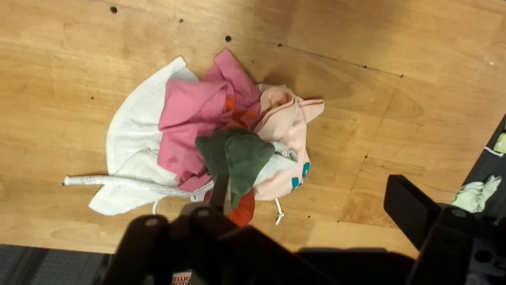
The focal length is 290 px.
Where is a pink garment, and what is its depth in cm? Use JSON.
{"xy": [213, 104], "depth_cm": 42.1}
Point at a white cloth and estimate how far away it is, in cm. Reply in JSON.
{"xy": [475, 193], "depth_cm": 183.9}
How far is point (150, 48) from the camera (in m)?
0.42
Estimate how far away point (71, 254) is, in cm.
125.4
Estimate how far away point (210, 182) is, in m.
0.43
